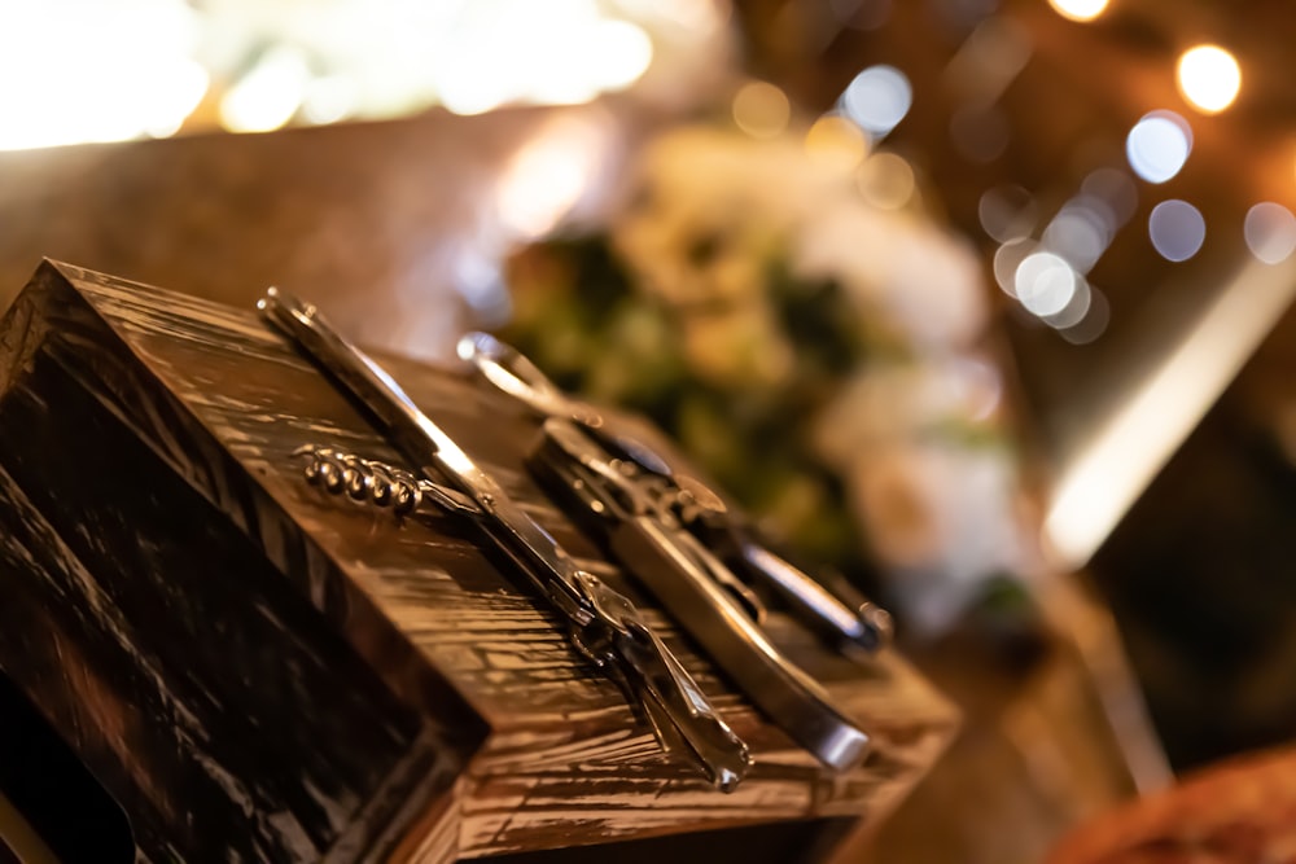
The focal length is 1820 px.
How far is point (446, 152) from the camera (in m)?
0.851
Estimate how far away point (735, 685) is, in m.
0.523
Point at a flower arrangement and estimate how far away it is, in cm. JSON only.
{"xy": [797, 356], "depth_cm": 79.9}
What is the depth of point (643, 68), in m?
1.057
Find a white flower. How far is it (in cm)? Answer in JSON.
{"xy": [897, 271], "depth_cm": 80.5}
